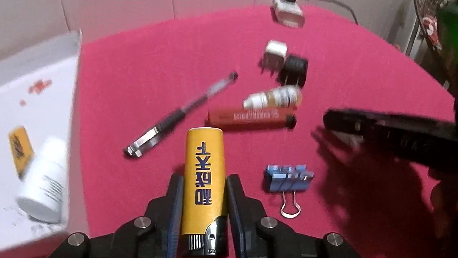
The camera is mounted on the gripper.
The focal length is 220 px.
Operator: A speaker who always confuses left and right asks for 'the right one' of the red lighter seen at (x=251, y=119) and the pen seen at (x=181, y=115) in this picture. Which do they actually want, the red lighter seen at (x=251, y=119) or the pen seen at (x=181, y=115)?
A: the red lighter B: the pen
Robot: B
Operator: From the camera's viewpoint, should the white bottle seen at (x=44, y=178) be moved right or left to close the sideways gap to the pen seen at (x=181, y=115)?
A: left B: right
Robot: B
